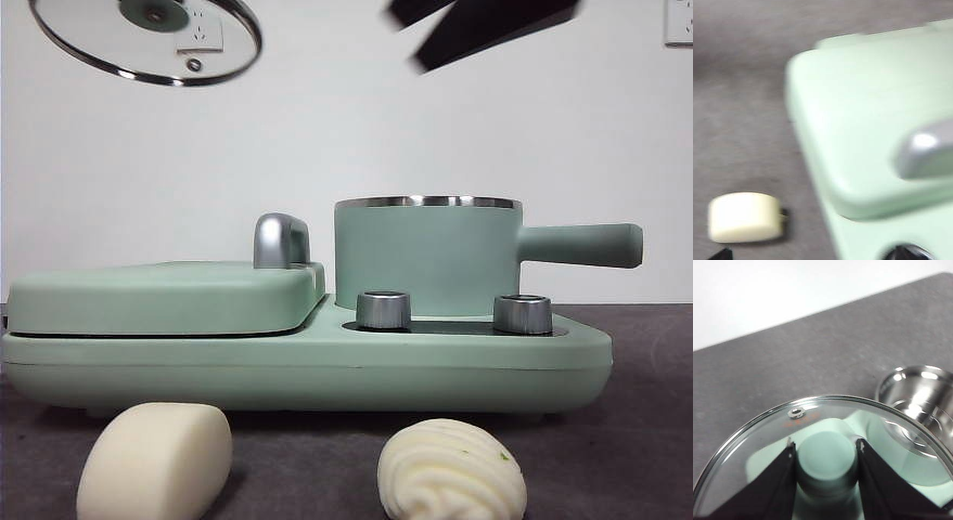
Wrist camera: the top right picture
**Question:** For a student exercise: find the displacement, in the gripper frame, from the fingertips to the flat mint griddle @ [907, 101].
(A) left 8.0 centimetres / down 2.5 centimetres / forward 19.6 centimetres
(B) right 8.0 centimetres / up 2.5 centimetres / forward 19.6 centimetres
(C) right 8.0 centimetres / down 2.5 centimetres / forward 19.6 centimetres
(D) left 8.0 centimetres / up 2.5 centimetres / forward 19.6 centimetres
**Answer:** B

